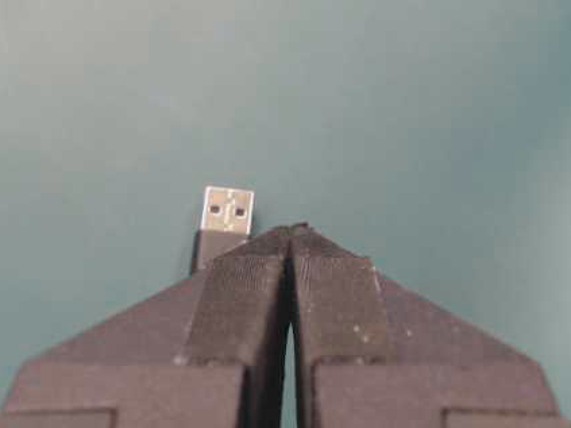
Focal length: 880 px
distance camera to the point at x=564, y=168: 26 centimeters
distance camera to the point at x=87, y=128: 23 centimeters
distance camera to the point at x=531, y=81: 27 centimeters
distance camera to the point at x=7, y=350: 19 centimeters
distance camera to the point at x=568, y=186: 25 centimeters
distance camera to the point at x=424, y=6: 28 centimeters
